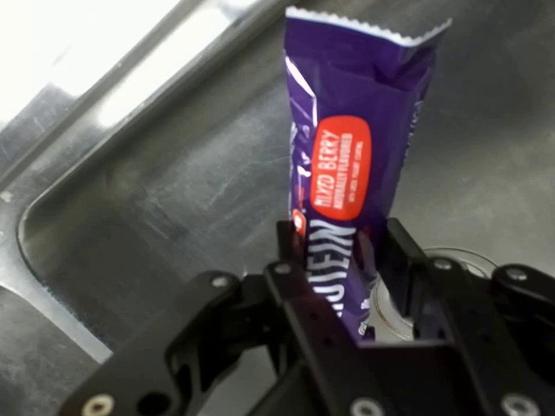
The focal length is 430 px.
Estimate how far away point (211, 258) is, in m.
0.386
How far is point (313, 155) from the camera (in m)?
0.137
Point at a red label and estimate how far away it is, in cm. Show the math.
Location: (341, 162)
Opposite edges: (312, 164), (368, 170)
Apparent span = √((368 - 312)² + (170 - 164)²) = 56 px
Real span ≈ 1.8 cm
Distance from the camera = focal length × real span / apparent span = 430 × 1.8 / 56 = 13.8 cm
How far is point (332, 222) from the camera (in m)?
0.149
